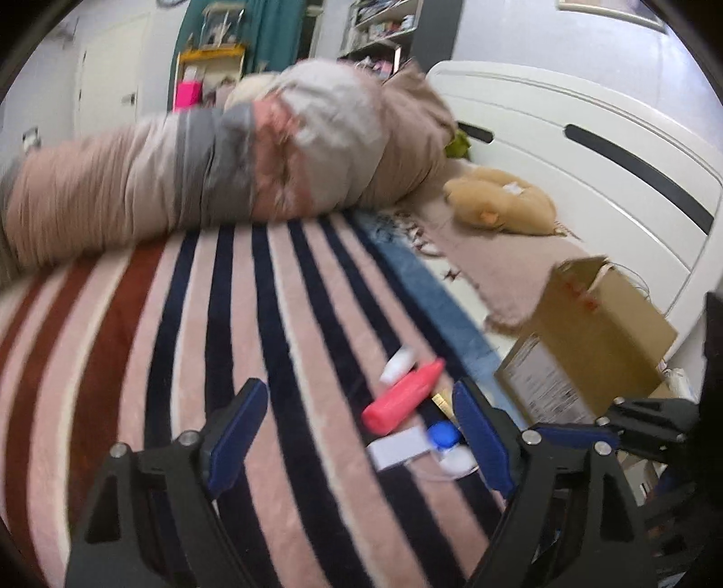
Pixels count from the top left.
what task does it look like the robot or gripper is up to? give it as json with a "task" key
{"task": "seemingly picking up small items from the bed, maybe to put them in the box"}

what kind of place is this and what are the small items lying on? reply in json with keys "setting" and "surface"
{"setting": "bedroom", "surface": "striped blanket on a bed"}

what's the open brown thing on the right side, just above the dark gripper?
a cardboard box

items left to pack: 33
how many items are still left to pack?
there are 33 items left to pack.

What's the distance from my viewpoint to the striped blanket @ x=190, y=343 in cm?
27.8 cm

